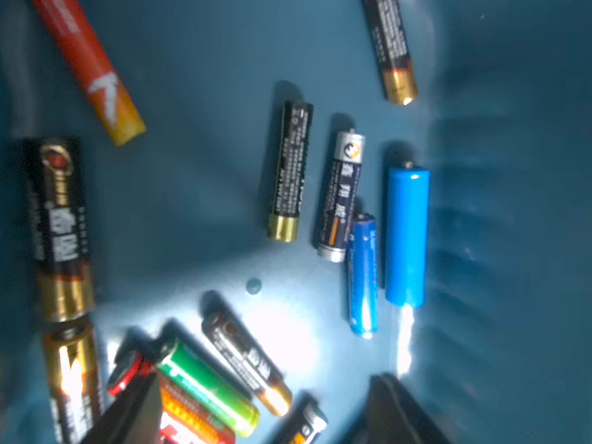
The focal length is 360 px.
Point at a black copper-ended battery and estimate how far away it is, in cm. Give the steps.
Position in the image: (61, 259)
Endpoints: (50, 137), (67, 320)
Size in the image = √((67 − 50)² + (320 − 137)²) = 184 px
True size ≈ 4.9 cm
Depth = focal length × true size / size in the image = 360 × 4.9 / 184 = 9.6 cm
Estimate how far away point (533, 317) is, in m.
0.11
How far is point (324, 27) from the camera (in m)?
0.12
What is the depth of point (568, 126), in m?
0.10
